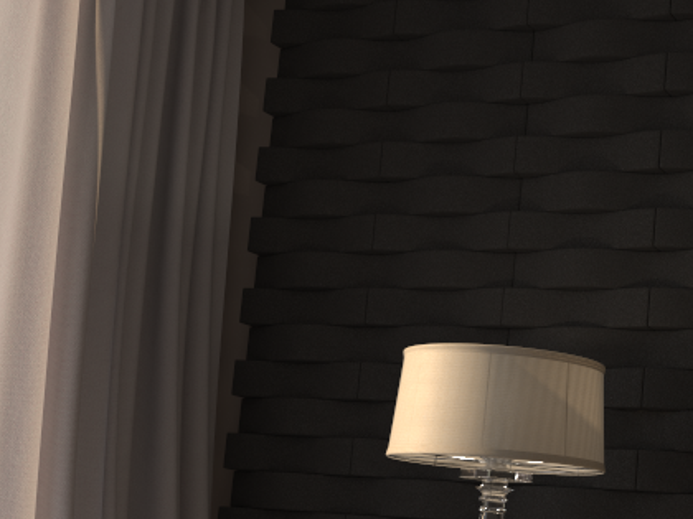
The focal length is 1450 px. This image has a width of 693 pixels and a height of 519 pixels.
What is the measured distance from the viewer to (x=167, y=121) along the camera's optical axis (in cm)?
404

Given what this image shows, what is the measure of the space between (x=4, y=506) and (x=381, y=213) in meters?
1.24

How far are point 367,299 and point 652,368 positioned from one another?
0.84 meters

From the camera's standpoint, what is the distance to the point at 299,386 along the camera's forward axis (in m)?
4.00

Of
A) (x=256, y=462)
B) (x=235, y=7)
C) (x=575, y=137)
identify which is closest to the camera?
(x=575, y=137)

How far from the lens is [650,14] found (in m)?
3.64

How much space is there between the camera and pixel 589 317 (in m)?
3.58

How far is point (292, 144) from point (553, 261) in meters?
0.90

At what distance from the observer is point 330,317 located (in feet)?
13.1

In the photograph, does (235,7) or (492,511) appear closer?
(492,511)

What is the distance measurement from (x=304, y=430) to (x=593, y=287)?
885 mm

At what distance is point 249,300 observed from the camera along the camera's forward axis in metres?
4.11

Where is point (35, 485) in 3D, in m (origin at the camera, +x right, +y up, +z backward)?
(-0.67, -0.50, -3.38)

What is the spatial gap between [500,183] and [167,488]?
3.74 ft

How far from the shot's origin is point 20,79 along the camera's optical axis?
3.44 m

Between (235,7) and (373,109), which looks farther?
(235,7)

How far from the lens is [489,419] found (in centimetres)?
287

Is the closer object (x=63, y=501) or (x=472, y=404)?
(x=472, y=404)

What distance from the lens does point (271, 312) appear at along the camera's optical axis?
4.08 m

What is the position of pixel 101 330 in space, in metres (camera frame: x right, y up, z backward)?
(-0.57, -0.17, -3.65)

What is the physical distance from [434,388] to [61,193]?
1.07m

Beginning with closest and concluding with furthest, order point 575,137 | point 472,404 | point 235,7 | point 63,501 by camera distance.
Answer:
1. point 472,404
2. point 63,501
3. point 575,137
4. point 235,7

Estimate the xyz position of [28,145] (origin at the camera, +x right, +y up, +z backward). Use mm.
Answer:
(-691, 248, -3508)
